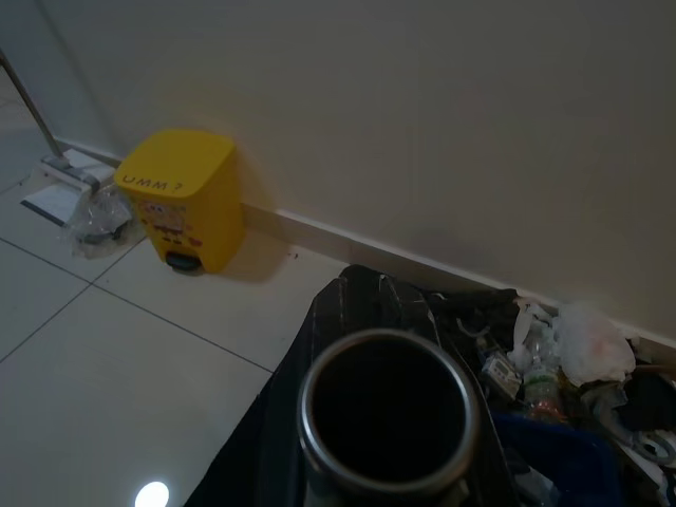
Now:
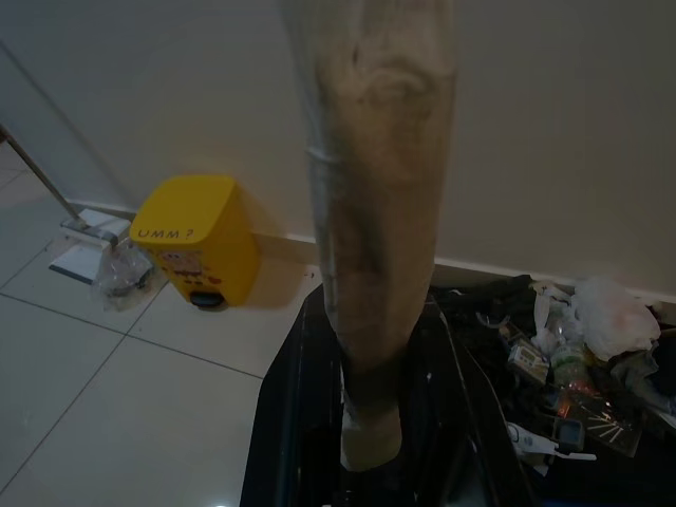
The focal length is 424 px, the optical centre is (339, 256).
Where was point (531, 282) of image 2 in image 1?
[516, 297]
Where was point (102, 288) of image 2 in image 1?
[74, 232]
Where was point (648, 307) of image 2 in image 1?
[627, 340]
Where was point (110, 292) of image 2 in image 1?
[82, 237]
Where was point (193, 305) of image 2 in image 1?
[168, 265]
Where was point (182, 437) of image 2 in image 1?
[131, 397]
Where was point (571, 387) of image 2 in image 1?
[541, 406]
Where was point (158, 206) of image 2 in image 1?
[150, 155]
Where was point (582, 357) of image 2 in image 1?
[556, 378]
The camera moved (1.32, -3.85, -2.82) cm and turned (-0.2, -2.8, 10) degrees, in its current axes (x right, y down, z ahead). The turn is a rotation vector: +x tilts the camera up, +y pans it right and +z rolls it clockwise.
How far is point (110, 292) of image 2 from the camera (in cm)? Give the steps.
Same point in image 1: (82, 237)
Lens distortion: small
Without the rotation = (82, 237) rotated by (0.2, 2.8, -10) degrees = (110, 278)
Shift in y = 278 - 292 = -14 px
Pixels from centre = 278 - 256 = 22 px
Depth = (focal length · move down - pixels from centre · move ahead) / shift = (424 · (-3.85) - 22 · (-2.82)) / (-14) = (-1632.4 - (-62.04)) / (-14) = -1570.36 / (-14) = 112.2 cm
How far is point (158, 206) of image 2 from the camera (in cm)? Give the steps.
Same point in image 1: (150, 155)
Lens distortion: small
Without the rotation = (150, 155) rotated by (0.2, 2.8, -10) degrees = (160, 187)
Shift in y = 187 - 206 = -19 px
Pixels from centre = 187 - 256 = -69 px
Depth = (focal length · move down - pixels from centre · move ahead) / shift = (424 · (-3.85) - (-69) · (-2.82)) / (-19) = (-1632.4 - 194.58) / (-19) = -1826.98 / (-19) = 96.2 cm
